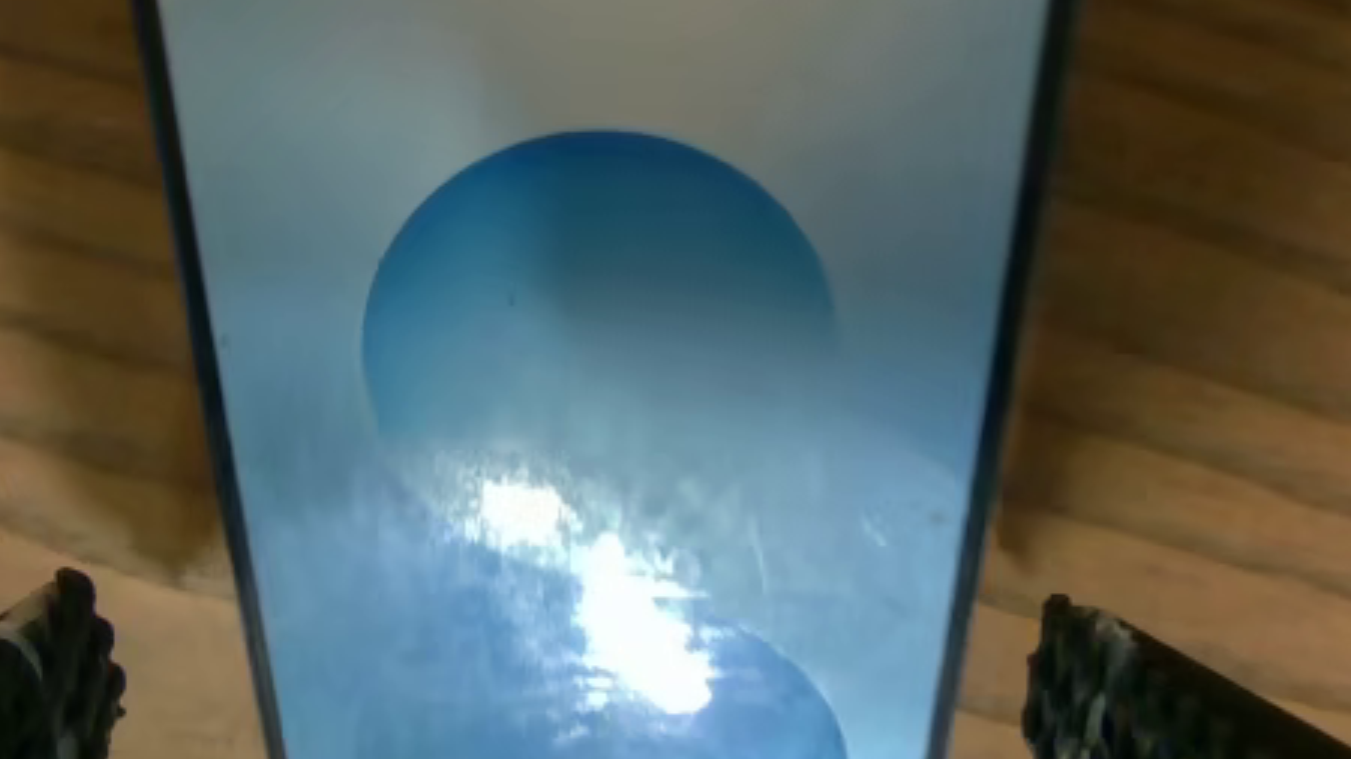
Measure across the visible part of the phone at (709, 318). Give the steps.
Real span ≈ 7.4 cm
Opposite edges: (193, 318), (1016, 318)
Apparent span = 1016 − 193 = 823 px
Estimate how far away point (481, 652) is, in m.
0.100
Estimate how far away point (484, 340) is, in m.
0.087
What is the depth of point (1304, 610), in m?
0.109
